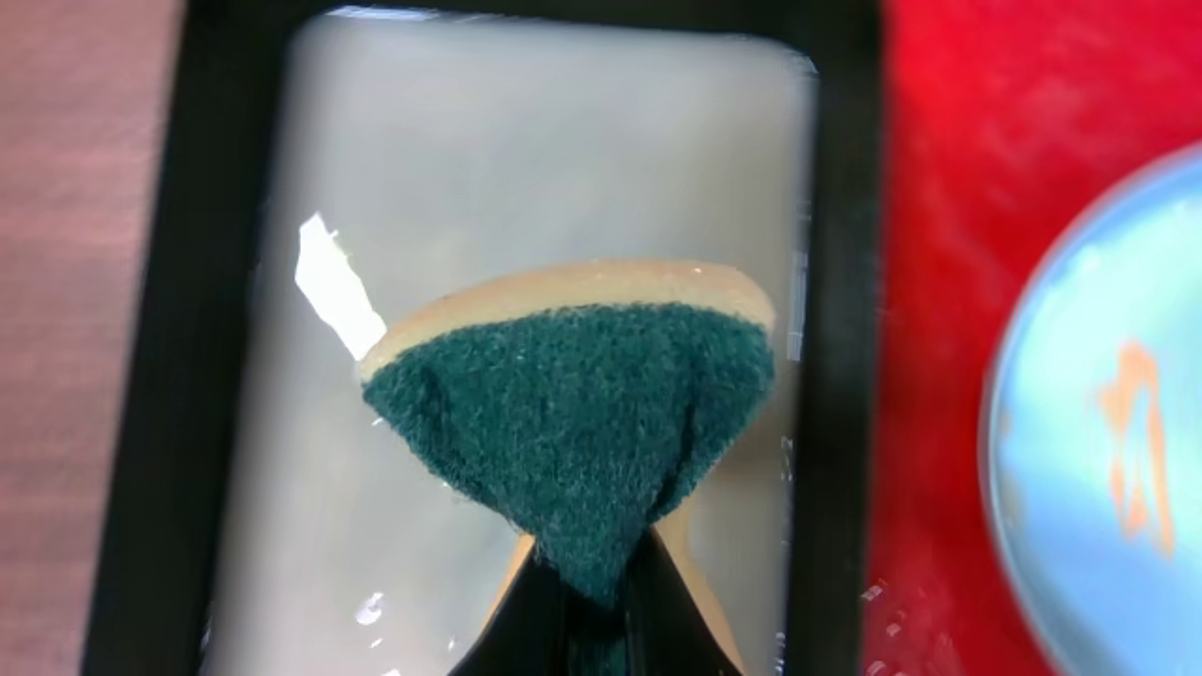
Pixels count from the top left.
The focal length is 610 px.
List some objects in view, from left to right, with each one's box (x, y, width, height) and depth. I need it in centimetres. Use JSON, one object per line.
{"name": "black tray", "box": [83, 0, 800, 676], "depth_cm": 16.7}
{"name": "red cloth", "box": [864, 0, 338, 676], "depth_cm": 19.3}
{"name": "light blue plate", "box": [982, 148, 220, 528], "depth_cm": 18.3}

